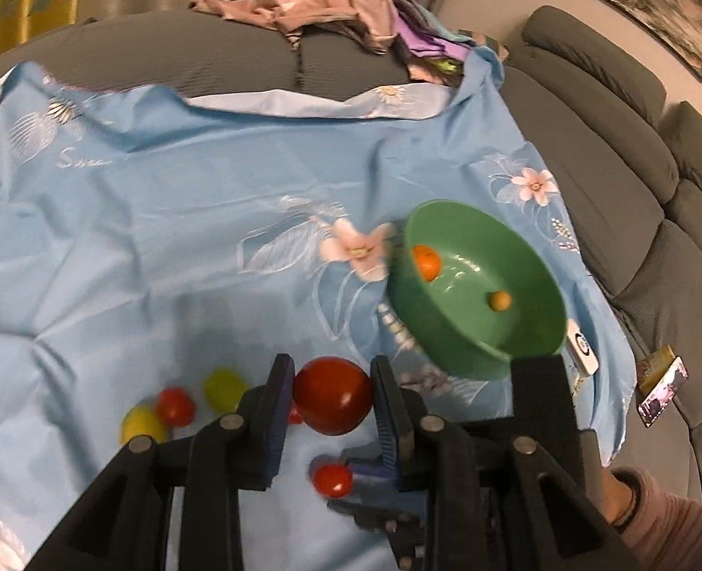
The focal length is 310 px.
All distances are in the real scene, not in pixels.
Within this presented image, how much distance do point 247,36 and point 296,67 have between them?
0.111m

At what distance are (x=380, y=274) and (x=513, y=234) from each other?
0.636 ft

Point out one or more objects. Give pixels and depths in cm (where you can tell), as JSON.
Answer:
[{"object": "flowered blue cloth", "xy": [134, 240], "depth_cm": 24.2}, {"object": "grey sofa", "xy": [639, 199]}, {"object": "large red tomato", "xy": [333, 394], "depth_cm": 10.5}, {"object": "white remote", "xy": [583, 348], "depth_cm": 36.9}, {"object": "small yellow fruit", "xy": [500, 300], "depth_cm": 34.8}, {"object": "green bowl", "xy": [528, 331], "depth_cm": 32.1}]

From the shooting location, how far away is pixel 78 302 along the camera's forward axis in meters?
0.171

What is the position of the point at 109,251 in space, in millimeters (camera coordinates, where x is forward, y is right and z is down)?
(209, -210, -30)

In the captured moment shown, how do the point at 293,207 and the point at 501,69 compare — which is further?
the point at 501,69

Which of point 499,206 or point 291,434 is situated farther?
point 499,206

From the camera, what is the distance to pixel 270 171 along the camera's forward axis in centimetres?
38.3

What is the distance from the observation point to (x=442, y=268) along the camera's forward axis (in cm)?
36.5

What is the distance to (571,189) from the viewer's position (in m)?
0.617

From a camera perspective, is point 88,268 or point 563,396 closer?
point 563,396

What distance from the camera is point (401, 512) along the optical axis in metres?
0.148

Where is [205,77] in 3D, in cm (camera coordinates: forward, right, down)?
(35.2, -21.5, -31.6)

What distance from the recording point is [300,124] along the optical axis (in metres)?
0.488

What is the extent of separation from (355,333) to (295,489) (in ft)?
0.454

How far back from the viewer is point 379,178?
406 mm

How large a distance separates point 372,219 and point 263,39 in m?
0.379

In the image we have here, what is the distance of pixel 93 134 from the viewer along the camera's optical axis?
271 mm
